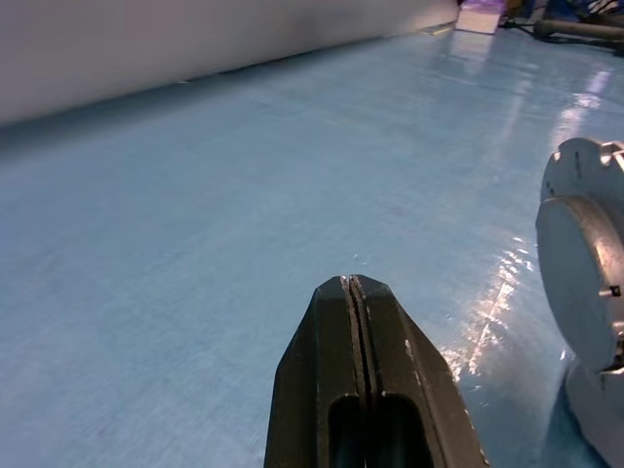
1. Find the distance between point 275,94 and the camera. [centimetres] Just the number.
41.0
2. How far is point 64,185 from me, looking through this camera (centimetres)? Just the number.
25.5
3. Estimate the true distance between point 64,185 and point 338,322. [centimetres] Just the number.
25.3
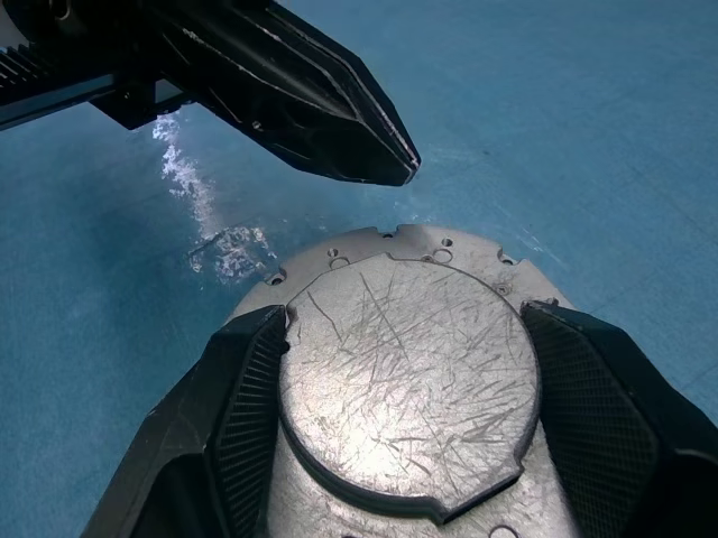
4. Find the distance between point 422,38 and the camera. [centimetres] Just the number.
29.8
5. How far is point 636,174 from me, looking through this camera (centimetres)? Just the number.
20.4
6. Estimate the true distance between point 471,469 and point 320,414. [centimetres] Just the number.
2.9
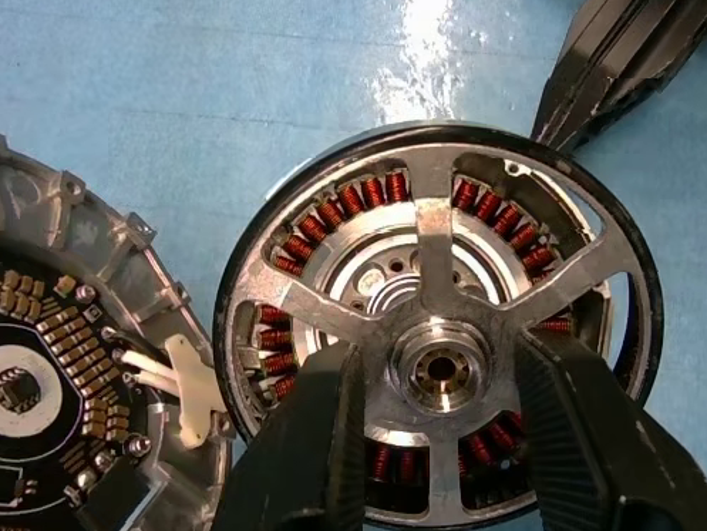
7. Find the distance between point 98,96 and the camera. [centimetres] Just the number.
19.7
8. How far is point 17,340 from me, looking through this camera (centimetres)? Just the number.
11.0
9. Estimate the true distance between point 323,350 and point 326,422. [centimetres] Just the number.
1.9
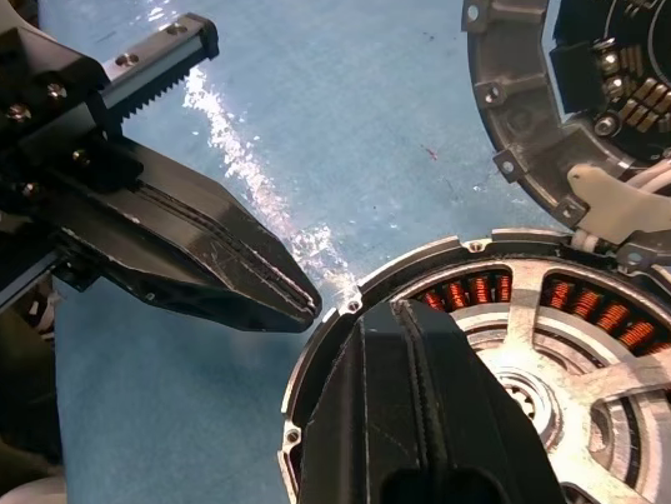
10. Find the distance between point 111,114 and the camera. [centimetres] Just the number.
14.1
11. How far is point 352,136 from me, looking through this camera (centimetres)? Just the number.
22.8
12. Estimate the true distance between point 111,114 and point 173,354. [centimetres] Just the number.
8.5
